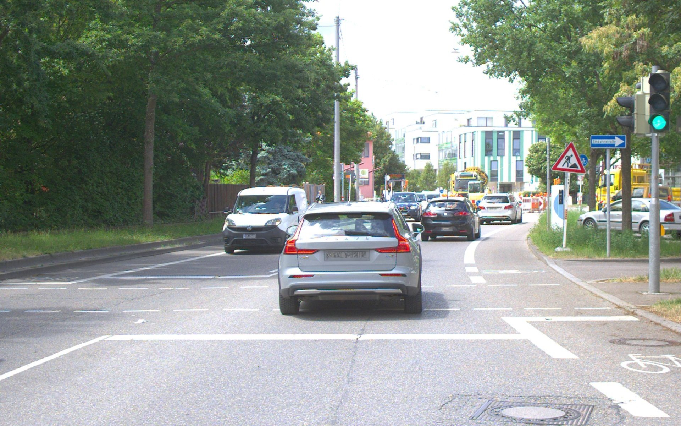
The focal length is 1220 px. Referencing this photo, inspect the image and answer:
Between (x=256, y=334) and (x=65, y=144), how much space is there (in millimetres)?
29609

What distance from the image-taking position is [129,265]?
2756 centimetres

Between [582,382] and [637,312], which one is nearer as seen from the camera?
[582,382]

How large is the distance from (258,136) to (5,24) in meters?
27.3

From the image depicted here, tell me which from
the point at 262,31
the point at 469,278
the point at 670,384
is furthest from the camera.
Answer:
the point at 262,31

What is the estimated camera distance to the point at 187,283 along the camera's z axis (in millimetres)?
21880

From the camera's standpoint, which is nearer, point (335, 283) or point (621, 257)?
point (335, 283)

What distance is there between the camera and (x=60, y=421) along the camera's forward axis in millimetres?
8489

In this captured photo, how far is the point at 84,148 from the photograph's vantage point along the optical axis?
42.9 metres

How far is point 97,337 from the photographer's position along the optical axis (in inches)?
541

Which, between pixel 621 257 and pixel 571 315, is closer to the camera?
pixel 571 315

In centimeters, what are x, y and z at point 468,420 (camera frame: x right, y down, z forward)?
(90, 146, 842)

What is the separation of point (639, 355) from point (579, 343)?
1.03 meters

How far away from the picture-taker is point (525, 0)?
2971cm

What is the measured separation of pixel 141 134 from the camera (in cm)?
4675

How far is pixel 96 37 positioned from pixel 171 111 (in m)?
6.88

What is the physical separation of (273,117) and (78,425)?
4203cm

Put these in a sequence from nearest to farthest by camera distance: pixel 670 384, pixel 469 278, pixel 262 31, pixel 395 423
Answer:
1. pixel 395 423
2. pixel 670 384
3. pixel 469 278
4. pixel 262 31

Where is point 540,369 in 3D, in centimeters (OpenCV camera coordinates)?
(180, 142, 1083)

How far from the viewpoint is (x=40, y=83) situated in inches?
1371

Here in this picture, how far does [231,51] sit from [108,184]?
7.53 m

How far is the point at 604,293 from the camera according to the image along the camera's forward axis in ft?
60.9

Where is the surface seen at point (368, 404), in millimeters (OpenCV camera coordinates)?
(223, 1441, 9000)
